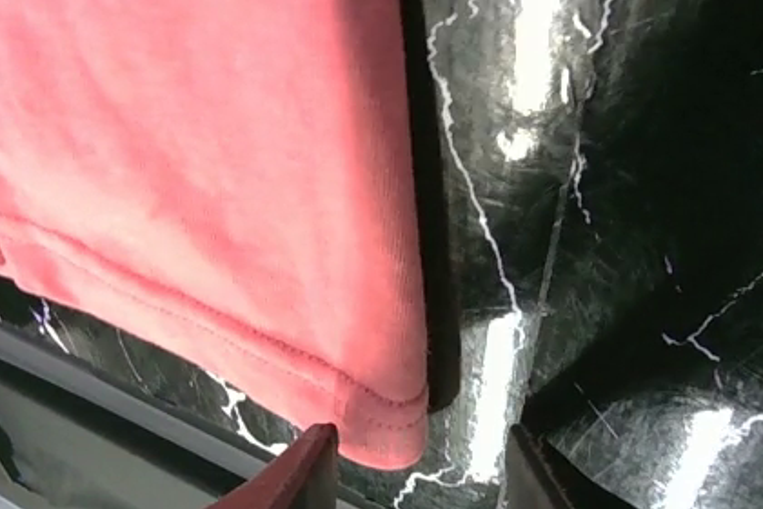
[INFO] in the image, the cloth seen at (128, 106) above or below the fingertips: above
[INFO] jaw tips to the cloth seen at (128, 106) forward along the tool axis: 0.04 meters
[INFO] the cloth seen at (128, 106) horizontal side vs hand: left
